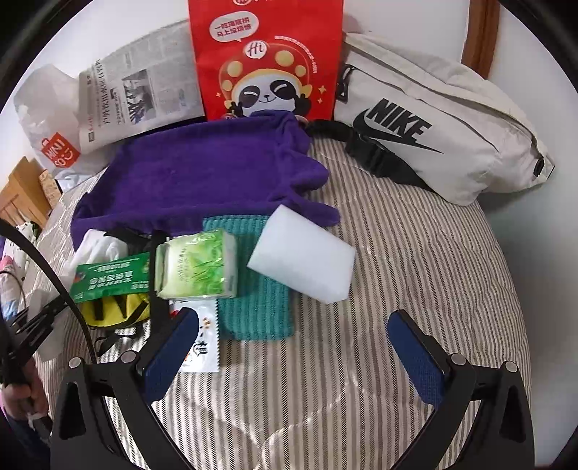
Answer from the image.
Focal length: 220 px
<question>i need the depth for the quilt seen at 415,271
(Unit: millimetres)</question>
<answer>around 213 mm</answer>
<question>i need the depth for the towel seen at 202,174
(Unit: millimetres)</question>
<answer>around 292 mm</answer>
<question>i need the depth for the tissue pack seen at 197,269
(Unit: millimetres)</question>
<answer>around 163 mm</answer>
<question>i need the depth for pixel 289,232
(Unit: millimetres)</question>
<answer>around 172 mm</answer>
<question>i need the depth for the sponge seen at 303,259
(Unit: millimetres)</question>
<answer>around 171 mm</answer>
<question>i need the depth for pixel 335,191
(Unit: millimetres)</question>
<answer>around 275 mm</answer>
